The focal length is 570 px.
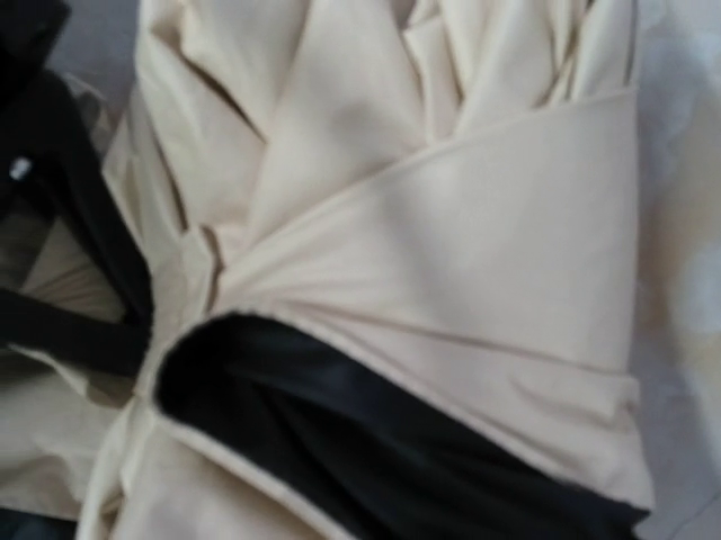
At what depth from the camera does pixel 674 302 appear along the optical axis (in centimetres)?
13.2

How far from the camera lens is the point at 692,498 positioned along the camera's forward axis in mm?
128

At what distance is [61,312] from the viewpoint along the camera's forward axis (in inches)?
5.02

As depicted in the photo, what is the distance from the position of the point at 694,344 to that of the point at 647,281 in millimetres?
20

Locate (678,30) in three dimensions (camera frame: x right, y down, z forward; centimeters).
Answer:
(8.7, -6.4, 13.5)

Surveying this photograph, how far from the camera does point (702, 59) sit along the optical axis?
5.24 inches

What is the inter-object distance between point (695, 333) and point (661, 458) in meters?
0.033

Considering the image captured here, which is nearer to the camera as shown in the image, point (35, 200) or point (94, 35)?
point (35, 200)

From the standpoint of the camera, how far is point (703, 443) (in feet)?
0.420

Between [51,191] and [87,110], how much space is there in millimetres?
52

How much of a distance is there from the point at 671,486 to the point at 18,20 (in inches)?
7.21

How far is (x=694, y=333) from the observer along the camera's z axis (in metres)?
0.131

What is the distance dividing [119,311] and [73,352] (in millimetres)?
20

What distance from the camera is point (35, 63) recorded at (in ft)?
0.382

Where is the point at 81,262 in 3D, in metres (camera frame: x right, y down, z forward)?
(-0.073, -0.002, 0.145)

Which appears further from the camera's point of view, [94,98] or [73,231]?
[94,98]

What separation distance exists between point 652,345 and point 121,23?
0.619 ft

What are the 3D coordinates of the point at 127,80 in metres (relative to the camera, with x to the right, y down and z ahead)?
(-0.074, -0.062, 0.174)

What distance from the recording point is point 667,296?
0.133 metres

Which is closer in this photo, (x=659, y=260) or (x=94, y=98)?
(x=659, y=260)

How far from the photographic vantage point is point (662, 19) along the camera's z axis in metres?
0.136
